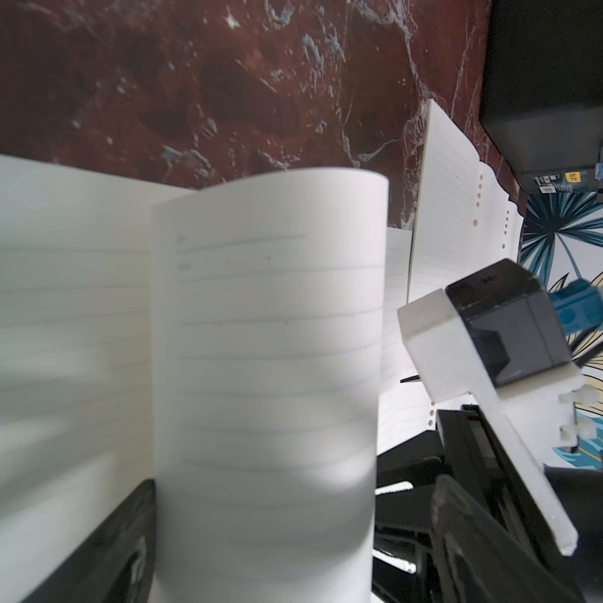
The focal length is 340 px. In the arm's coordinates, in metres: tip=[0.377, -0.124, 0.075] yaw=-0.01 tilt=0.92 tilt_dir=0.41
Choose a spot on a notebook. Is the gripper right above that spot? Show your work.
Notebook: at (3, 398)
Going straight down, the gripper lands at: (187, 426)
Gap right in the image: about -0.052 m
Gap up in the image: about 0.027 m
Image right, in the arm's axes = (cos(yaw), sin(yaw)) = (cos(-0.01), sin(-0.01)) = (1.000, -0.010)
Image up, in the arm's axes = (-sin(yaw), cos(yaw)) = (0.010, 1.000)
Move = gap right * image right + gap up * image up = -0.052 * (1.000, -0.010) + 0.027 * (0.010, 1.000) = (-0.052, 0.028) m
New position = tip + move = (0.377, -0.124) + (-0.052, 0.028) = (0.325, -0.096) m
Length of the move = sqrt((-0.052)^2 + 0.028^2) = 0.059 m
Lined up (within 0.02 m)? 0.059 >= 0.02, so no
